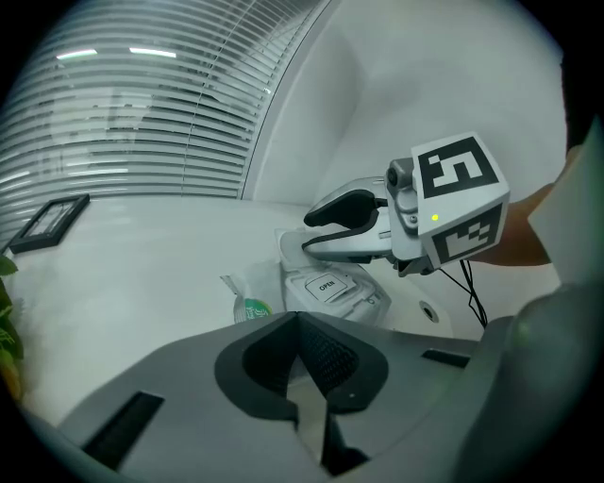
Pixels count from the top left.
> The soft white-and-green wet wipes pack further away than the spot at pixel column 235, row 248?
no
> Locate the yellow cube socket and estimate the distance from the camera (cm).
no yellow cube socket visible
